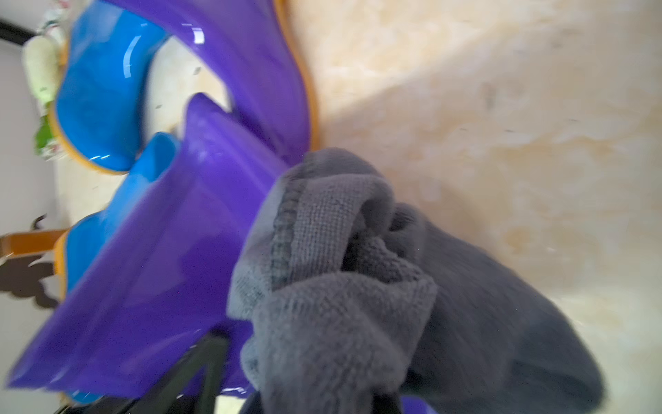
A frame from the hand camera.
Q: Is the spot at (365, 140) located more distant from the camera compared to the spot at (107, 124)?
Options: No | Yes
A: No
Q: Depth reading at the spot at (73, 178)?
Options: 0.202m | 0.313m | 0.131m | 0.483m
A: 0.483m
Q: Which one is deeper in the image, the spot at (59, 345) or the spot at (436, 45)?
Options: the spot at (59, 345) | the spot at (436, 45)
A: the spot at (436, 45)
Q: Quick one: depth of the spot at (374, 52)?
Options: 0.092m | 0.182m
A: 0.182m
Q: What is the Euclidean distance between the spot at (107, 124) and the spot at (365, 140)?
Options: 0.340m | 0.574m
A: 0.340m
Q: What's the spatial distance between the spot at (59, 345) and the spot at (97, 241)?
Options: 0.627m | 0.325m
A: 0.325m
